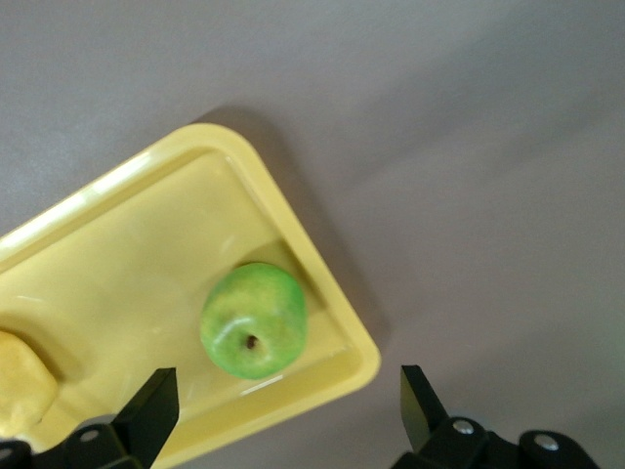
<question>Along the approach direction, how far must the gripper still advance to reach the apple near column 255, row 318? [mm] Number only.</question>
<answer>95</answer>
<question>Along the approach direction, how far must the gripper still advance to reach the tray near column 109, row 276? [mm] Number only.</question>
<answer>145</answer>
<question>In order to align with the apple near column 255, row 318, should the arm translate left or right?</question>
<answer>left</answer>
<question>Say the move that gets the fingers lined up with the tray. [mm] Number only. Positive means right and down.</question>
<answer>-154, -11</answer>
